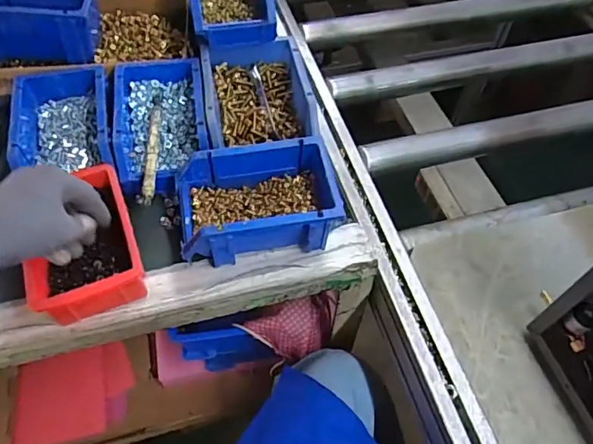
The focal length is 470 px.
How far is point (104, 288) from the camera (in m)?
0.436
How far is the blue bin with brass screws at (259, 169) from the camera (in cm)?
49.1
